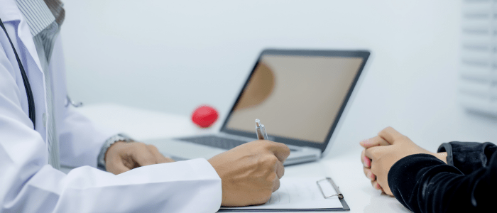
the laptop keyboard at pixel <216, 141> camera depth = 112.0 centimetres.
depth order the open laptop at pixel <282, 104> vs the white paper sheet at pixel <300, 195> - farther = The open laptop.
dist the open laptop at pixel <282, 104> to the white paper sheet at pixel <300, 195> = 38.3 centimetres.
